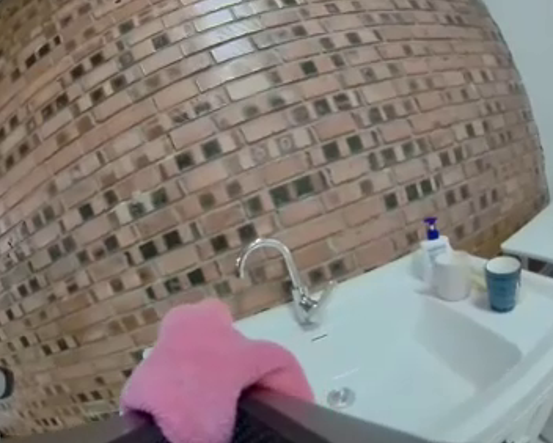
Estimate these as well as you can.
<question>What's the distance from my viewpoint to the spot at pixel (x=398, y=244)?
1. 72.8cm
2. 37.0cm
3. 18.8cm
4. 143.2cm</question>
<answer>1</answer>
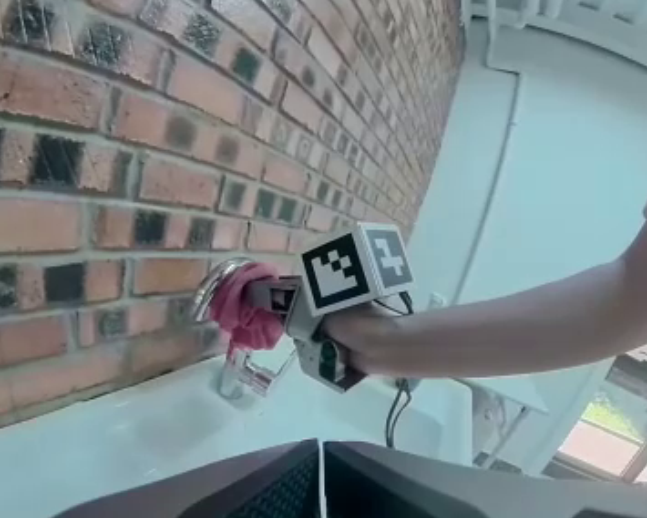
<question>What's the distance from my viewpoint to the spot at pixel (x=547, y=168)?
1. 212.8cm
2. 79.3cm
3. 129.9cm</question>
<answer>3</answer>
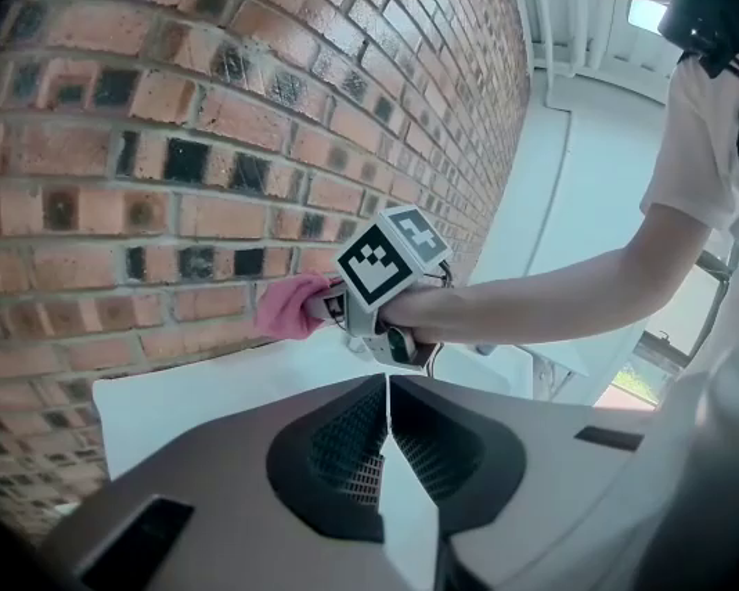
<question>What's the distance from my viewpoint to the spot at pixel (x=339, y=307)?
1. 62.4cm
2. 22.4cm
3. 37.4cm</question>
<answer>2</answer>
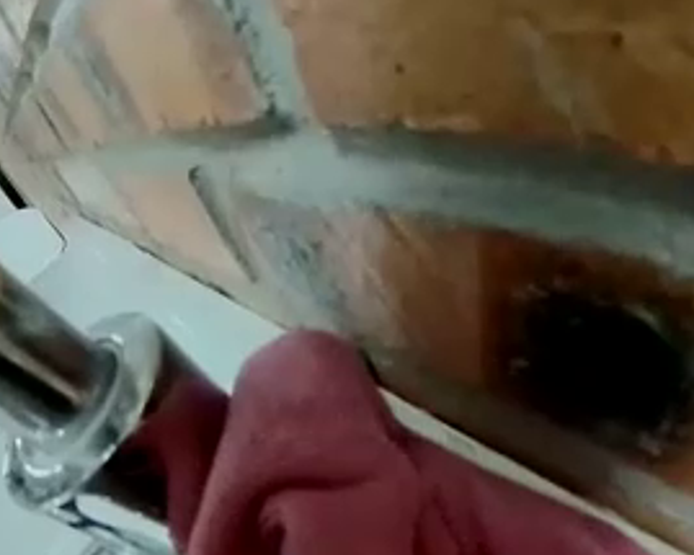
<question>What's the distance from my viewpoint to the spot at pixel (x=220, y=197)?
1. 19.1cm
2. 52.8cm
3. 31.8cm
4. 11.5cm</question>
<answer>4</answer>
